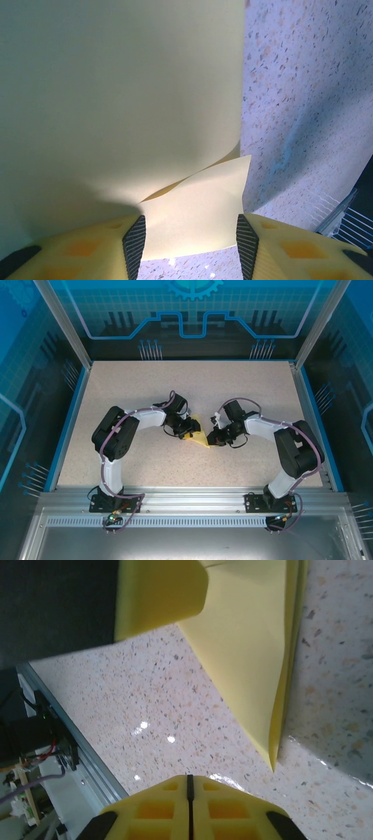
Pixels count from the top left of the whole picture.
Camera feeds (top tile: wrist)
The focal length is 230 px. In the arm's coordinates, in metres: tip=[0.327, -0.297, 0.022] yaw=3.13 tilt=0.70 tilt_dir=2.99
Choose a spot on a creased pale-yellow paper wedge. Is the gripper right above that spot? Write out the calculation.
Creased pale-yellow paper wedge: pixel (201, 209)
Where the gripper would land: (172, 205)
Gap right in the image ≈ 0.018 m
Gap up in the image ≈ -0.015 m
Image right, in the arm's axes = (cos(yaw), sin(yaw)) = (cos(3.13), sin(3.13)) = (-1.000, 0.012)
Image up, in the arm's axes = (-sin(yaw), cos(yaw)) = (-0.012, -1.000)
Move = gap right × image right + gap up × image up = 0.018 × (-1.000, 0.012) + (-0.015) × (-0.012, -1.000) = (-0.018, 0.015) m
Goal = tip + move = (0.327, -0.297) + (-0.018, 0.015) = (0.309, -0.282) m
Length of the move = √((-0.018)² + 0.015²) = 0.023 m
Lined up (within 0.02 m)? 0.023 ≥ 0.02, so no
